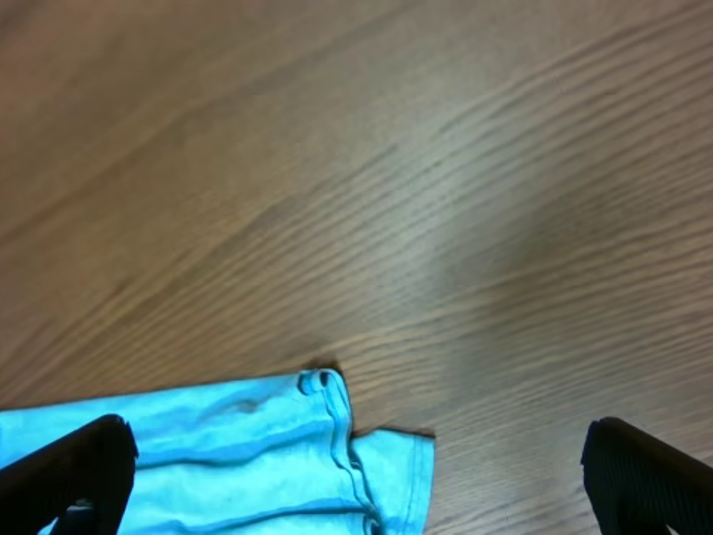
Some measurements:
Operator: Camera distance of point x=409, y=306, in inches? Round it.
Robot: I'd say 14 in.
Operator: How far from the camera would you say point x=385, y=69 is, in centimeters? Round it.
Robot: Depth: 35 cm.
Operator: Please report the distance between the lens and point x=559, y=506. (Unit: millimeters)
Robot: Around 359 mm.
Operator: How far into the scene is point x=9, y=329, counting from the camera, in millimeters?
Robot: I'd say 473 mm.
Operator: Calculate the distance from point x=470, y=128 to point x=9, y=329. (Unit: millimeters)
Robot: It's about 471 mm.
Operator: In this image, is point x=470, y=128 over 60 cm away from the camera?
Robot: Nope.
